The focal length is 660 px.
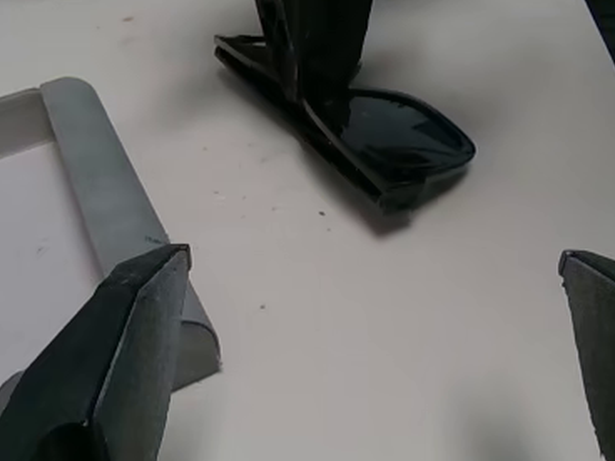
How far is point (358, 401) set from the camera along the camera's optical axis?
0.169m

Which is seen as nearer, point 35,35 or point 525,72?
point 525,72

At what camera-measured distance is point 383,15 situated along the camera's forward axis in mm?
336

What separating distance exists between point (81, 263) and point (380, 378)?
0.111m

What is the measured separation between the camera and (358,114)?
245 millimetres

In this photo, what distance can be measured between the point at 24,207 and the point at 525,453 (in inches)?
7.62

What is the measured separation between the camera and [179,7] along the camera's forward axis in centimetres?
37.7

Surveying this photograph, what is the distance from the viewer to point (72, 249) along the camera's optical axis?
8.95 inches

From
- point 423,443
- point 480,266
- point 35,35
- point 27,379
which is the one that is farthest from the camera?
point 35,35

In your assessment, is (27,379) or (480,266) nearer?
(27,379)

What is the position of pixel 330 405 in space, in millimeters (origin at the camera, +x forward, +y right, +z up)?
(169, 6, -44)

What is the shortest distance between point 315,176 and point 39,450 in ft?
0.578

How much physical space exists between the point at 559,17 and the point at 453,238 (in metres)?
0.166

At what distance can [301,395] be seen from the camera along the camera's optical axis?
172mm

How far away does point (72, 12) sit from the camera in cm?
38.8

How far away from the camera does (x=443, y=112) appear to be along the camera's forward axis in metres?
0.262

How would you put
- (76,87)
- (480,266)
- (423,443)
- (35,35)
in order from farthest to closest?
(35,35)
(76,87)
(480,266)
(423,443)

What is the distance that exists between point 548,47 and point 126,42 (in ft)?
0.704

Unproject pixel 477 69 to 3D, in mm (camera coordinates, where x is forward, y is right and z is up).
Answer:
(284, 74, 70)

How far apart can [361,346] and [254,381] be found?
0.100ft

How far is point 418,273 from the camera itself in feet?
0.653

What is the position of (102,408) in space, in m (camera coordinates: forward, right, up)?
(0.080, -0.025, -0.022)

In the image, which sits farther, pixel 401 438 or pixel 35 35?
pixel 35 35
